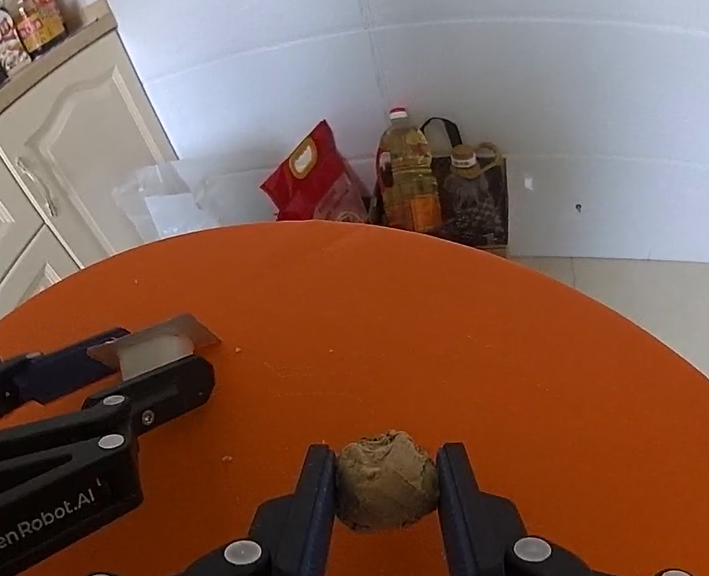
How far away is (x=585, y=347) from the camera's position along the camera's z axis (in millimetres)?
151

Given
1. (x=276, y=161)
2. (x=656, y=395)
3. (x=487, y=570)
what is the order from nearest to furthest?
(x=487, y=570), (x=656, y=395), (x=276, y=161)

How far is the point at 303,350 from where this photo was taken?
0.589 feet

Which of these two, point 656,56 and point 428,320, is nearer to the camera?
point 428,320

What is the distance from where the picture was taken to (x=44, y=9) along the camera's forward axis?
2.429 ft

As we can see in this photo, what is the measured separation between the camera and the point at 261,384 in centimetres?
17.2

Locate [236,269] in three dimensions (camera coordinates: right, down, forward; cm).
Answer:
(-5.5, -0.9, 22.3)

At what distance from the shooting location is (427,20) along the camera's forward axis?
29.88 inches

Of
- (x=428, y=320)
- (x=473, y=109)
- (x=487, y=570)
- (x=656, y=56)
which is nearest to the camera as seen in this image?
(x=487, y=570)

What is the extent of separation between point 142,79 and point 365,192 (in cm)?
57.7

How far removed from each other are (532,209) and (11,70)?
3.815ft

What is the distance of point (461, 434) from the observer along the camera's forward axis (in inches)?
5.58

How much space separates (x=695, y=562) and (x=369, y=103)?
0.928 meters

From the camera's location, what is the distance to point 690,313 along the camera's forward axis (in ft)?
2.913

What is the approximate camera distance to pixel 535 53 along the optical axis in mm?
749

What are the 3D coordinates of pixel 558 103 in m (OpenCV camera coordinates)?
(0.373, -0.352, 0.807)

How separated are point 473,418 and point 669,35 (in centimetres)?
85.7

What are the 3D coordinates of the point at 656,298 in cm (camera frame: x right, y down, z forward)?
(67.2, 0.9, 93.9)

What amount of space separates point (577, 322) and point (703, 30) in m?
0.834

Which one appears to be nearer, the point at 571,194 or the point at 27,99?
the point at 27,99

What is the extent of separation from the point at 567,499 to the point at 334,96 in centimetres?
91.2

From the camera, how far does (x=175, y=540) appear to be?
0.137 m

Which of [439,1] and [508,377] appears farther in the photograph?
[439,1]
